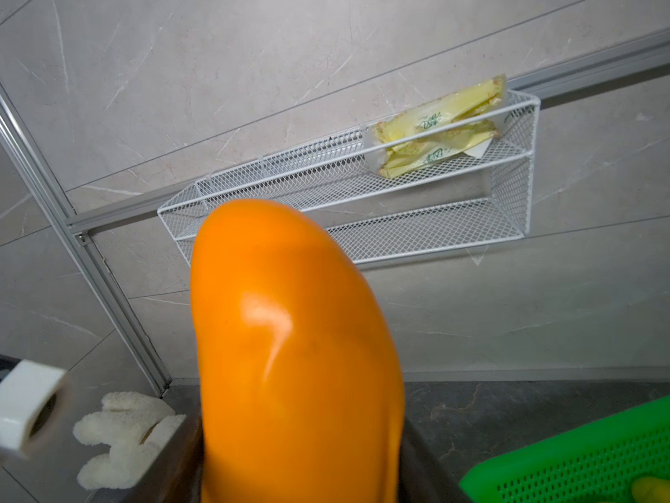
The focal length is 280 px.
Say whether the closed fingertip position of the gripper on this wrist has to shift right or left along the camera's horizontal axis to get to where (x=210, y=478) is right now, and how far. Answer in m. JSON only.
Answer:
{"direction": "left", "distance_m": 0.021}

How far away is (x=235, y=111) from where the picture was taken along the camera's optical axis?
412mm

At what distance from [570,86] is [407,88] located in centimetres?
16.9

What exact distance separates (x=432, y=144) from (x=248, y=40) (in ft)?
0.934

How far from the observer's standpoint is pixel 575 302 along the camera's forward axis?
469mm

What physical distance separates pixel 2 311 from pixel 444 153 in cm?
72.1

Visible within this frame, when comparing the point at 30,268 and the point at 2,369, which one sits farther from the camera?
the point at 30,268

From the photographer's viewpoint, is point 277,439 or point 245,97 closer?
point 277,439

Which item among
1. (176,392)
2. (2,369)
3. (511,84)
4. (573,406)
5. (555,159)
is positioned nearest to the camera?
(2,369)

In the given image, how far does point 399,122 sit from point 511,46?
17.4cm

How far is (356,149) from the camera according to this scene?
14.87 inches

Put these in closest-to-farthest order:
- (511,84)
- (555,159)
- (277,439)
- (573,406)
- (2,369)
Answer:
1. (277,439)
2. (2,369)
3. (511,84)
4. (555,159)
5. (573,406)

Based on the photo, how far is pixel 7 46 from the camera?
15.94 inches

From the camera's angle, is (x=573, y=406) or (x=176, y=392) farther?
(x=176, y=392)

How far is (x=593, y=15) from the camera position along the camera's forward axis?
0.335 metres

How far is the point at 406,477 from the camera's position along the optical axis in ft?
0.243

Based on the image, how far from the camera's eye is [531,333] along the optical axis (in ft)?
1.640

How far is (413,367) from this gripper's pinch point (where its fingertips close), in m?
0.520

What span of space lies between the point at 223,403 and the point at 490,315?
1.693 feet

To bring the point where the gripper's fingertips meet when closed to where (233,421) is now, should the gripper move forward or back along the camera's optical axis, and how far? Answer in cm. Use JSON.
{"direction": "back", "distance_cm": 3.0}

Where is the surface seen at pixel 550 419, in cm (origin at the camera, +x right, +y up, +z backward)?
(30.4, -22.4, -44.3)

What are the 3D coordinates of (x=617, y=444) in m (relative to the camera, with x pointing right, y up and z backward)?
(0.290, -0.187, -0.331)

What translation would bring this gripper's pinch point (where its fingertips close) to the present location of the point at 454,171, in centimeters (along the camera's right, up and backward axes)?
(12.5, 12.4, -19.7)

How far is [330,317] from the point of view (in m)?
0.070

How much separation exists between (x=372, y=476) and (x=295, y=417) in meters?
0.022

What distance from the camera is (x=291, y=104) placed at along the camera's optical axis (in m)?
0.401

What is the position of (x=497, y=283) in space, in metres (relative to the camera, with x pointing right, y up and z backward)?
(0.248, -0.046, -0.472)
